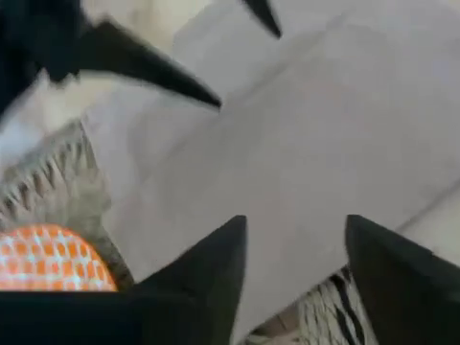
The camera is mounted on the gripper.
Q1. How far should the end effector advance along its axis to be level with the beige cloth napkin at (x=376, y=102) in inches? Reply in plain English.
A1. Looking down the gripper's axis, the fingertips are behind the beige cloth napkin by 3.9 inches.

Q2. How do I reposition the tool tip sideways and up or down so it's aimed at the beige cloth napkin in inches? Reply in plain English.
A2. To center the beige cloth napkin on the tool axis, the gripper moves 2.2 inches to the right and 1.2 inches up.

